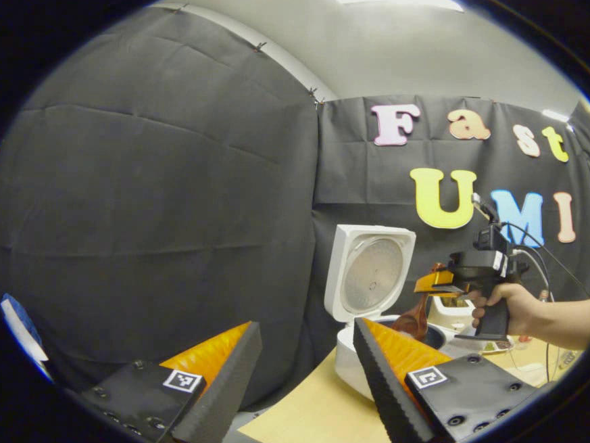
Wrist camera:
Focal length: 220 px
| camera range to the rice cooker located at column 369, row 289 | 49 centimetres. |
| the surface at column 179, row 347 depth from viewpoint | 54 centimetres. |
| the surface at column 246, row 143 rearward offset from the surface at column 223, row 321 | 11 centimetres. |
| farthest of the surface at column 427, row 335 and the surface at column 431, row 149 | The surface at column 431, row 149. |
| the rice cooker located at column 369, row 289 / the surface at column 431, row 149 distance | 96 centimetres. |
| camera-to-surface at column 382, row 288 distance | 50 centimetres. |
